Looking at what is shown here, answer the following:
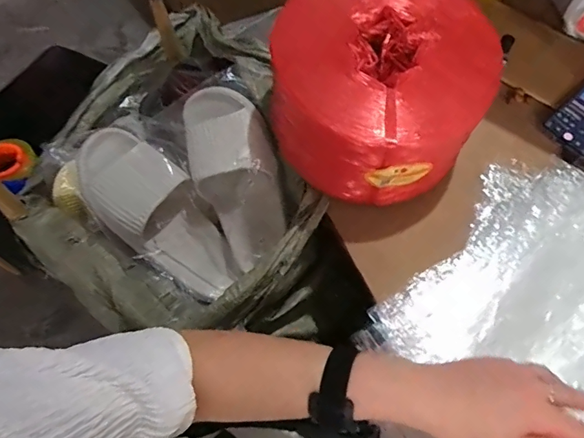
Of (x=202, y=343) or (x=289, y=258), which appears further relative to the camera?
(x=289, y=258)

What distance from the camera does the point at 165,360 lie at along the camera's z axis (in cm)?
35.4

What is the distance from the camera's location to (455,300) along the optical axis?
1.591 feet

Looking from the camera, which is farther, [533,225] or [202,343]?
[533,225]

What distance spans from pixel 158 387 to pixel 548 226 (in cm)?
45.1

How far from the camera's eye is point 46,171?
69.4 cm

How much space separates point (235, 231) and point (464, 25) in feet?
1.23

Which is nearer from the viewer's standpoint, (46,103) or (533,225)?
(533,225)

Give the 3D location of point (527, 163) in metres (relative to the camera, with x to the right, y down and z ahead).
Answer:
(0.304, -0.072, 0.582)

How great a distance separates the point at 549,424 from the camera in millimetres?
336

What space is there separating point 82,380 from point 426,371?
0.25m

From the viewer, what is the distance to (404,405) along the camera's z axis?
0.34 meters

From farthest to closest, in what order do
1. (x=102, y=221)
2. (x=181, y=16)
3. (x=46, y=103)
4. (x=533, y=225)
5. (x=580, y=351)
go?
(x=46, y=103) → (x=181, y=16) → (x=102, y=221) → (x=533, y=225) → (x=580, y=351)

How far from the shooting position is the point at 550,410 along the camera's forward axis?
1.129ft

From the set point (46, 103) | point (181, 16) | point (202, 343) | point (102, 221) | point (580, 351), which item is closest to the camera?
point (202, 343)

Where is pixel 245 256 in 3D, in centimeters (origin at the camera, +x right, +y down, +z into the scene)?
(-6.4, 5.1, 61.8)

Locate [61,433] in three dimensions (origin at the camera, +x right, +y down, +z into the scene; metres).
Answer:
(-0.134, 0.125, 0.262)

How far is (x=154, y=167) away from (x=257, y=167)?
0.425 feet

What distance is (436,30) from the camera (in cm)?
52.4

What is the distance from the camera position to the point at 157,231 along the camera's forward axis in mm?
590

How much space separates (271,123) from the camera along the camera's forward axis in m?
0.57

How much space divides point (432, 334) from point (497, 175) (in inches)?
9.10

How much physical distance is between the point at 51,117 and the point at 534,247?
1092 mm
